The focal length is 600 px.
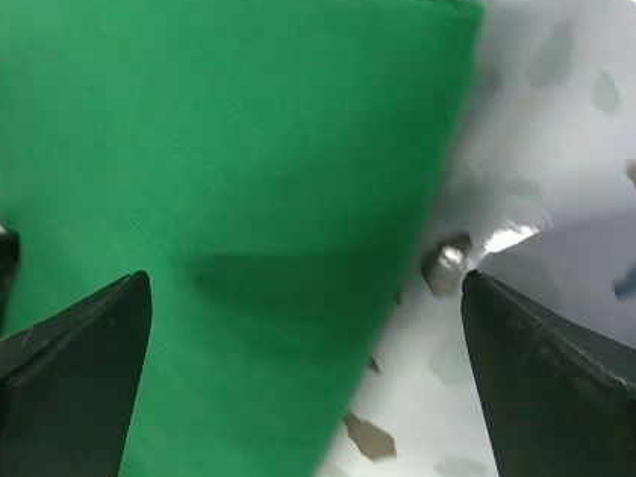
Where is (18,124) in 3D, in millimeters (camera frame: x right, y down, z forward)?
(-109, -41, 213)

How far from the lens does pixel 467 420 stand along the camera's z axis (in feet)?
0.548

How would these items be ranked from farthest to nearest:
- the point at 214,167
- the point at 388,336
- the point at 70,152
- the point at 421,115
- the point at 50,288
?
the point at 50,288 → the point at 70,152 → the point at 388,336 → the point at 214,167 → the point at 421,115

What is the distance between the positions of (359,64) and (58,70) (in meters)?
0.113

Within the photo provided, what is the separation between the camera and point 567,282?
0.453 feet

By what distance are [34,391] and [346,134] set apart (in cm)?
7.7

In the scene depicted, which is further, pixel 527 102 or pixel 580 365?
pixel 527 102

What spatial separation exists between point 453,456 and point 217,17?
136 millimetres

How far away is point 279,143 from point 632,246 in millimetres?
81

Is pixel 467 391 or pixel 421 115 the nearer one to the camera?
pixel 421 115

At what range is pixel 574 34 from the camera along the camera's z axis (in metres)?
0.120

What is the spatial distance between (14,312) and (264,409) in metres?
0.145

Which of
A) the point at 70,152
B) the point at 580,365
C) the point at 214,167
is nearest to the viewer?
the point at 580,365

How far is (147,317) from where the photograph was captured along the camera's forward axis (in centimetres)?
14.8

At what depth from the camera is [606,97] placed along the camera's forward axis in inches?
4.76

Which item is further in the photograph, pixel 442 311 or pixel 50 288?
pixel 50 288

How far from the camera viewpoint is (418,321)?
0.166 metres

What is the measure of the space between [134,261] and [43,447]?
0.099m

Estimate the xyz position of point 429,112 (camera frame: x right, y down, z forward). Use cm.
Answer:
(2.3, -2.6, 12.1)

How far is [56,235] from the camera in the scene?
0.727 ft

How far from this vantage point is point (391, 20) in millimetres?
113

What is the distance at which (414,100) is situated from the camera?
120 millimetres

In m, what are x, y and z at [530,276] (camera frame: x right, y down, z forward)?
(0.051, 0.009, 0.143)
